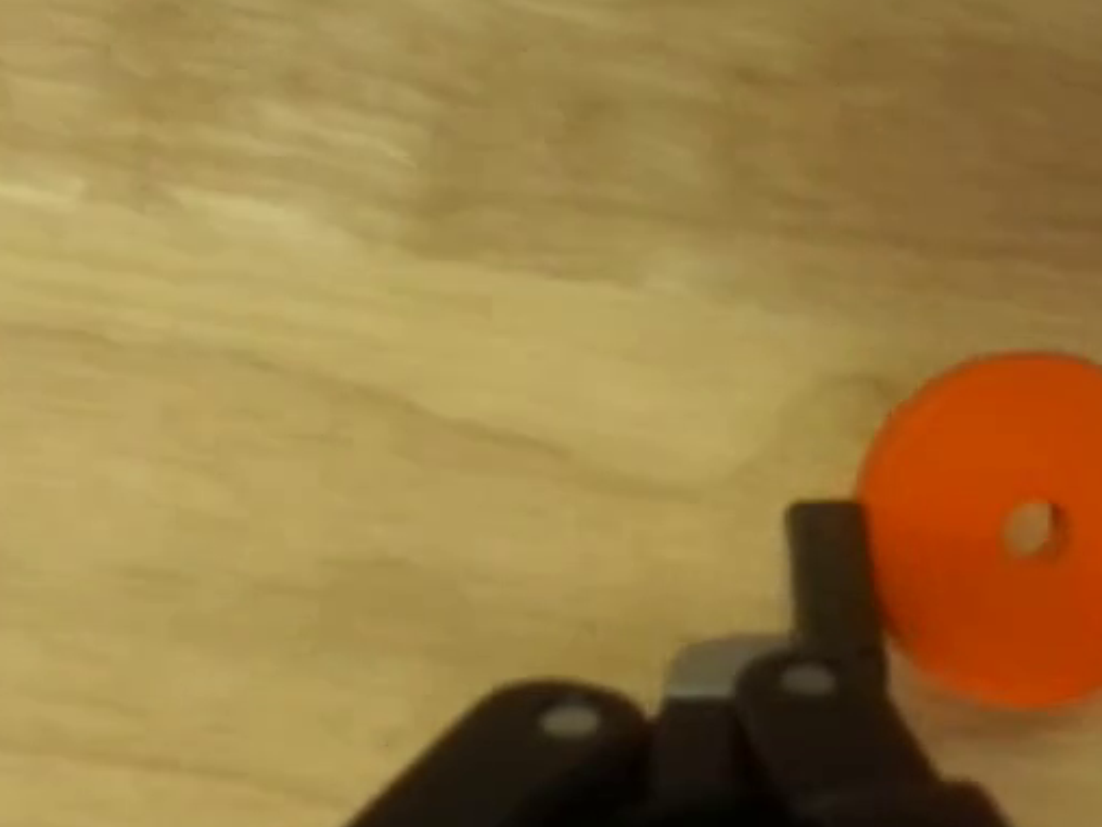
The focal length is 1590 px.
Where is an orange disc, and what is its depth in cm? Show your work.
Location: (1029, 467)
Endpoints: (1002, 357), (1073, 697)
Span in the image = √((1073 - 1002)² + (697 - 357)²) = 347 px
True span ≈ 3.5 cm
Distance from the camera = focal length · true span / span in the image = 1590 · 3.5 / 347 = 16.0 cm
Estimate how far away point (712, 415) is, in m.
0.197
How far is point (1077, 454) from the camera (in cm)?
16.0
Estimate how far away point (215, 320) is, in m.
0.192
